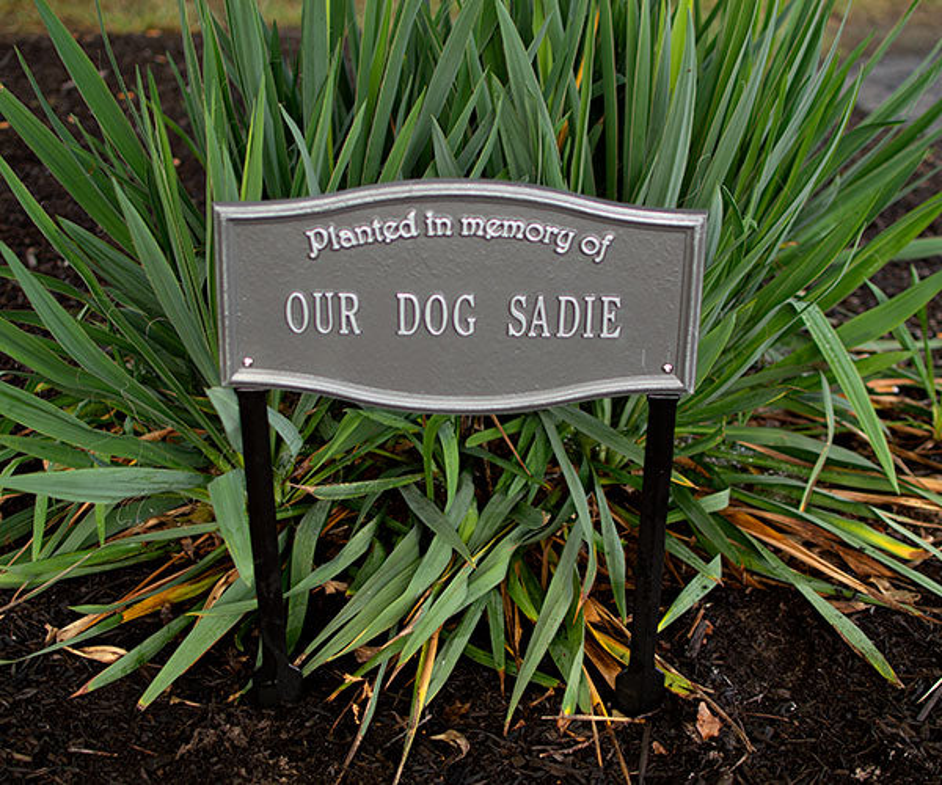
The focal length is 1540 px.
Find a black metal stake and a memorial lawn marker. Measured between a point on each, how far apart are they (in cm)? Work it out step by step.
Black metal stake: pixel (264, 553), depth ≈ 128.2 cm
Memorial lawn marker: pixel (459, 336), depth ≈ 121.3 cm
Difference across the image ≈ 24.0 cm
Depth difference = 128.2 - 121.3 = 6.9 cm
Distance = √(difference across the image² + depth difference²) = √(24.0² + 6.9²) = 25.0 cm
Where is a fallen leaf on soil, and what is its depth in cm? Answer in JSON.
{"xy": [99, 653], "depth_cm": 139.4}
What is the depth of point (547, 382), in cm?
123.0
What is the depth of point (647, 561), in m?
1.292
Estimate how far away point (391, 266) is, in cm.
119.2
